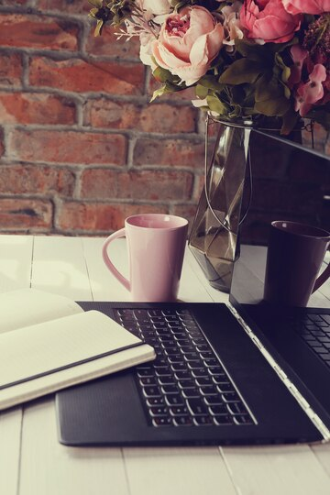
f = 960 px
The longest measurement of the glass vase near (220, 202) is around 0.22 m.
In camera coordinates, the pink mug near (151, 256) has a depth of 1.21 m.
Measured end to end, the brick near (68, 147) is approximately 0.20 m.
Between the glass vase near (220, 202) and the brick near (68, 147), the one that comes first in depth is the glass vase.
